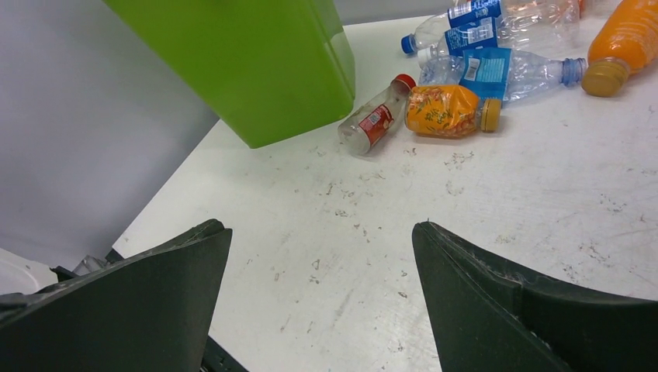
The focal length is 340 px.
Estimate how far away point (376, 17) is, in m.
0.764
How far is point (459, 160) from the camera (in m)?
0.438
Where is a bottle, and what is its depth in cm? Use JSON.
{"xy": [364, 128], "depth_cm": 47.5}
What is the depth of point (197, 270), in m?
0.114
